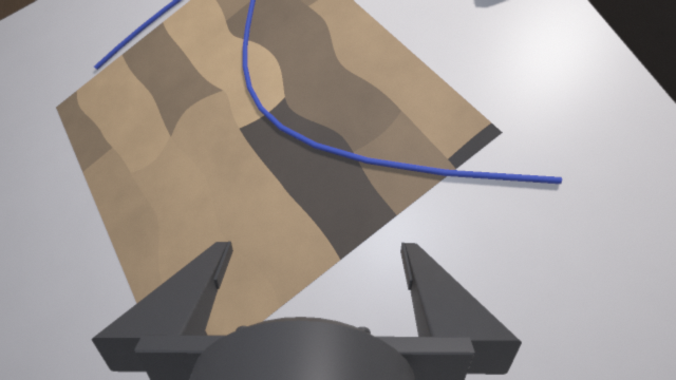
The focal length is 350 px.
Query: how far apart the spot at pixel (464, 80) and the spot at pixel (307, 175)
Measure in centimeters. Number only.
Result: 13.7
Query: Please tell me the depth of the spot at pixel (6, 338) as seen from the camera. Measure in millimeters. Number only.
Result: 297
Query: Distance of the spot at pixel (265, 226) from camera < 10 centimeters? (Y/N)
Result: N
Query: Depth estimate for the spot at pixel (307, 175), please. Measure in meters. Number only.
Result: 0.273
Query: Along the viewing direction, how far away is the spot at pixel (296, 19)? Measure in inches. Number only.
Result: 12.7
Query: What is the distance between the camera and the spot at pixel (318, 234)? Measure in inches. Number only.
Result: 10.1
